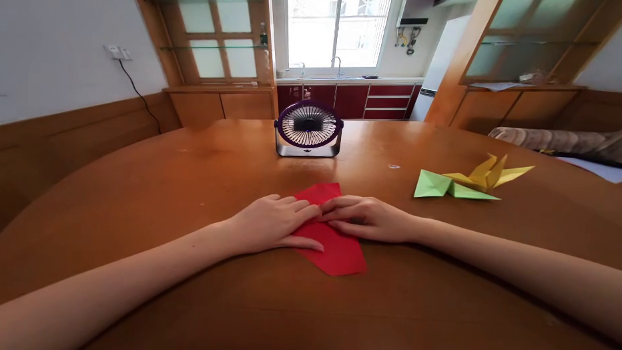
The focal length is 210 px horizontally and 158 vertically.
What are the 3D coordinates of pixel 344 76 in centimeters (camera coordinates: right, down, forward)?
(48.0, -191.5, 306.1)

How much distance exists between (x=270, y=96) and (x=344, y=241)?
1.661 m

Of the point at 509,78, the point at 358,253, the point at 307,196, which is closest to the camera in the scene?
the point at 358,253

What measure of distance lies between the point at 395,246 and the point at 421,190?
0.174m

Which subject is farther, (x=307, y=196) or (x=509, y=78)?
(x=509, y=78)

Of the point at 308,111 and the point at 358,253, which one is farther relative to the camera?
the point at 308,111

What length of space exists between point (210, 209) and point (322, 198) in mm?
193

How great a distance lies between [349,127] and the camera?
4.525 m

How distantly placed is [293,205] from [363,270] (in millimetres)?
126

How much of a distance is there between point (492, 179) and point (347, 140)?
3822 millimetres

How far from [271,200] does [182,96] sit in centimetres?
183.2

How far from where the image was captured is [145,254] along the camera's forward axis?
203mm

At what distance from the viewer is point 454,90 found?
1.745 metres

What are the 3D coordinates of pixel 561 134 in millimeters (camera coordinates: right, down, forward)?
(1552, -339, 1455)

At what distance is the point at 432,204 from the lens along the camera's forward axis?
378 mm

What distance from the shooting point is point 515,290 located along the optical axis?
246 millimetres

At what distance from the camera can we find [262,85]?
5.471ft

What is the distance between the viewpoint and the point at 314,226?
1.039 feet

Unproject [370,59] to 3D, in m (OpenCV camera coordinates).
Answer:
(0.896, -2.321, 3.181)

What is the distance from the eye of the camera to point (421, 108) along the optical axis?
2.510 m

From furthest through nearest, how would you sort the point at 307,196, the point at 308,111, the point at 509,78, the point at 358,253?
the point at 509,78, the point at 308,111, the point at 307,196, the point at 358,253

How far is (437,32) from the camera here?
2928 millimetres
